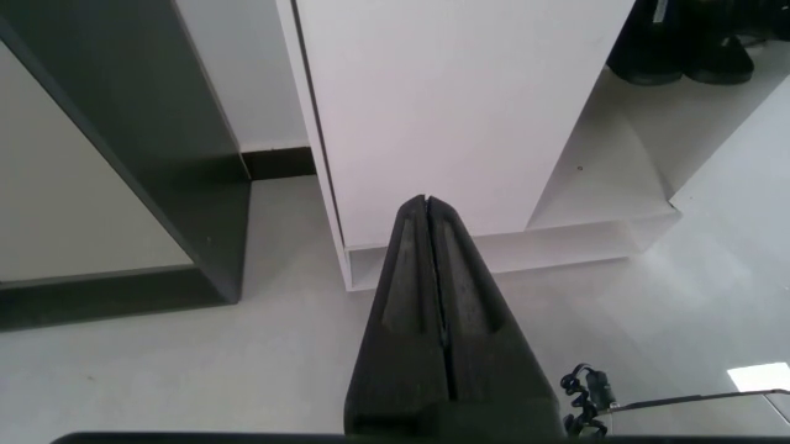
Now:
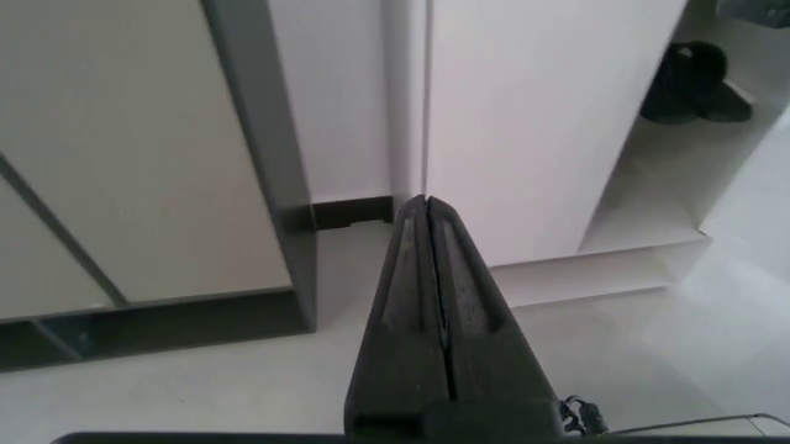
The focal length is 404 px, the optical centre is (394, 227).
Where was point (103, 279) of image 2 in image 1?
out of view
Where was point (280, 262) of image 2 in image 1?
[175, 240]
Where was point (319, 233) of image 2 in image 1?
[254, 184]
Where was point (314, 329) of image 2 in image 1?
[236, 300]
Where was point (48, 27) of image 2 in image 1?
out of view
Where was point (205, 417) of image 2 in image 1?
[117, 395]
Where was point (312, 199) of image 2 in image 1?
[241, 147]
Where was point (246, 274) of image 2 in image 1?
[137, 252]
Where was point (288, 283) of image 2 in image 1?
[187, 260]
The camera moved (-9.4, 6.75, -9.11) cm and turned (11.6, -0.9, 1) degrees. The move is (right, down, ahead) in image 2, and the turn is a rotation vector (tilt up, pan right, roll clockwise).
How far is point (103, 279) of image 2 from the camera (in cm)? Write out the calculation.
In image 1: out of view, so can't triangulate
Estimated depth ≈ 52.9 cm
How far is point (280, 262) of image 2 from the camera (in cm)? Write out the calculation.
In image 1: (175, 240)
Lens distortion: small
With the camera's turn undone = (175, 240) rotated by (-11.6, 0.9, -1) degrees = (178, 327)
Shift in x = 178 − 280 = -102 px
Pixels from centre = 178 − 394 = -216 px
Depth = (focal length × move right − pixels from centre × move ahead) ÷ shift = (404 × (-9.4) − (-216) × (-9.11)) ÷ (-102) = (-3797.6 − 1967.76) ÷ (-102) = -5765.36 ÷ (-102) = 56.5 cm
